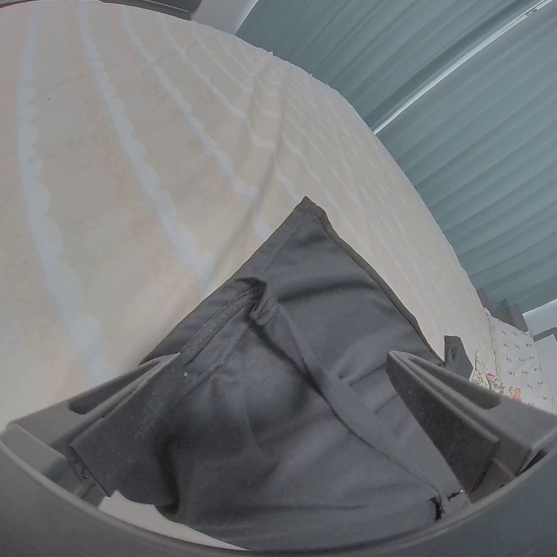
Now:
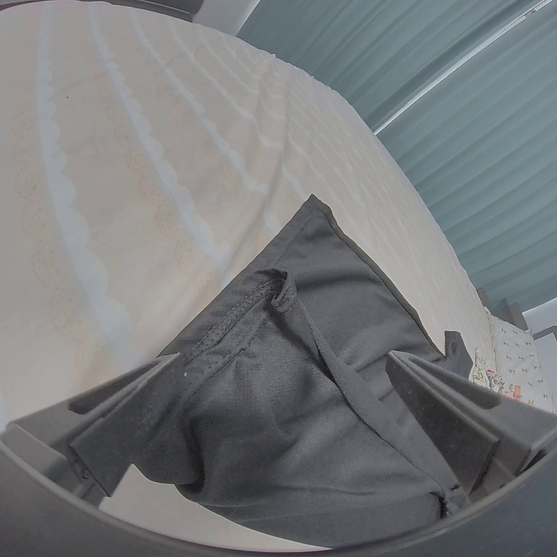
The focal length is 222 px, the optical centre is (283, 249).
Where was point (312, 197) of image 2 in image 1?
[306, 199]
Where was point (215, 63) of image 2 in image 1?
[209, 61]
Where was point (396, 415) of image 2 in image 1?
[392, 426]
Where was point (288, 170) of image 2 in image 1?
[281, 170]
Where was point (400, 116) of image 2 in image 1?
[400, 115]
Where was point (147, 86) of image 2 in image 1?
[134, 85]
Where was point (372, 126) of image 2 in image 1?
[371, 124]
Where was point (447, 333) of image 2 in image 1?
[447, 338]
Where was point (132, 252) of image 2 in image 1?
[107, 262]
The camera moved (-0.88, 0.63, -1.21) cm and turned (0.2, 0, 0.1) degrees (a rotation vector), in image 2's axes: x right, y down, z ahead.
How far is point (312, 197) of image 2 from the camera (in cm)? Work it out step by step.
Same point in image 1: (306, 199)
Lens distortion: small
With the camera's turn undone = (306, 199) rotated by (-0.2, 0, -0.1) degrees = (306, 200)
Shift in x = 306 - 312 = -6 px, too small to triangulate
Depth ≈ 24.7 cm
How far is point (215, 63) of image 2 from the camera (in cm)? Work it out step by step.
Same point in image 1: (209, 61)
Lens distortion: too large to triangulate
Depth ≈ 31.5 cm
